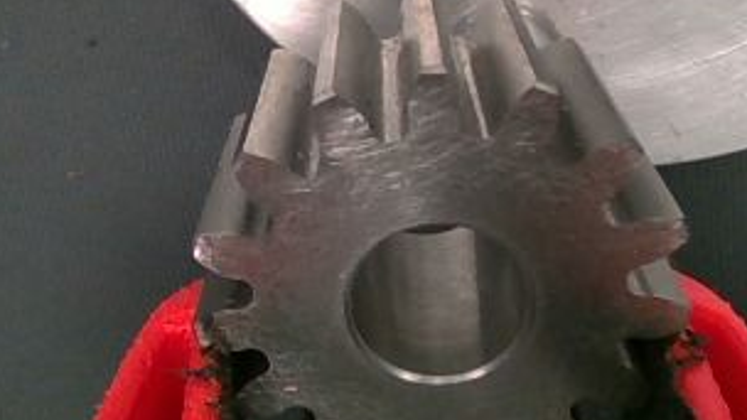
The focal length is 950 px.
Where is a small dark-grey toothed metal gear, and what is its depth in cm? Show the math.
Pixel: (468, 170)
Edge pixels: (264, 352), (626, 128)
Apparent size = √((626 - 264)² + (352 - 128)²) = 426 px
True size ≈ 3.5 cm
Distance from the camera = focal length · true size / apparent size = 950 · 3.5 / 426 = 7.8 cm
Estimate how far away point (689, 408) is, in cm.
7.2
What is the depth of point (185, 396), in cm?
7.6
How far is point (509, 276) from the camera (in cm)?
8.1
